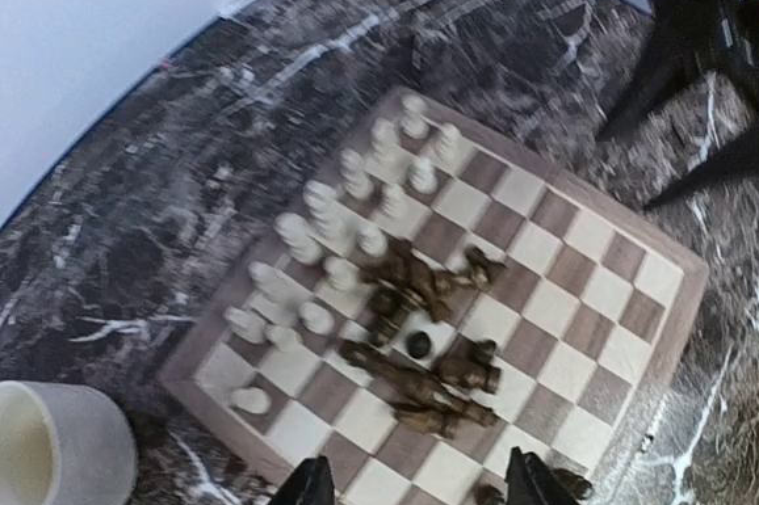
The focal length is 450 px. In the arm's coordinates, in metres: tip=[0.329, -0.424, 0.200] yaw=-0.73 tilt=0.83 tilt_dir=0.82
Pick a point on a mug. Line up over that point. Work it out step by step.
Mug: pixel (68, 451)
Where the gripper would land: (414, 445)
Gap right in the image ≈ -0.201 m
Gap up in the image ≈ -0.023 m
Image right, in the arm's axes = (cos(yaw), sin(yaw)) = (cos(-0.73), sin(-0.73)) = (0.745, -0.667)
Image up, in the arm's axes = (-sin(yaw), cos(yaw)) = (0.667, 0.745)
Move = gap right × image right + gap up × image up = -0.201 × (0.745, -0.667) + (-0.023) × (0.667, 0.745) = (-0.165, 0.117) m
Target = tip + move = (0.329, -0.424) + (-0.165, 0.117) = (0.164, -0.307) m
Length of the move = √((-0.165)² + 0.117²) = 0.202 m
Lined up to begin with (within 0.02 m)? 0.202 ≥ 0.02, so no
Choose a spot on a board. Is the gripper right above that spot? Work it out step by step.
Board: pixel (587, 314)
Where the gripper would land: (414, 445)
Gap right in the image ≈ 0.114 m
Gap up in the image ≈ 0.077 m
Image right, in the arm's axes = (cos(yaw), sin(yaw)) = (cos(-0.73), sin(-0.73)) = (0.745, -0.667)
Image up, in the arm's axes = (-sin(yaw), cos(yaw)) = (0.667, 0.745)
Move = gap right × image right + gap up × image up = 0.114 × (0.745, -0.667) + 0.077 × (0.667, 0.745) = (0.136, -0.019) m
Target = tip + move = (0.329, -0.424) + (0.136, -0.019) = (0.465, -0.443) m
Length of the move = √(0.136² + (-0.019)²) = 0.137 m
Lined up (within 0.02 m)? 0.137 ≥ 0.02, so no
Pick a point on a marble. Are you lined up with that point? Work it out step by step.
Marble: pixel (121, 245)
Where the gripper would land: (414, 445)
Gap right in the image ≈ -0.241 m
Gap up in the image ≈ 0.140 m
Image right, in the arm's axes = (cos(yaw), sin(yaw)) = (cos(-0.73), sin(-0.73)) = (0.745, -0.667)
Image up, in the arm's axes = (-sin(yaw), cos(yaw)) = (0.667, 0.745)
Move = gap right × image right + gap up × image up = -0.241 × (0.745, -0.667) + 0.140 × (0.667, 0.745) = (-0.086, 0.265) m
Target = tip + move = (0.329, -0.424) + (-0.086, 0.265) = (0.243, -0.159) m
Length of the move = √((-0.086)² + 0.265²) = 0.279 m
Lined up (within 0.02 m)? 0.279 ≥ 0.02, so no
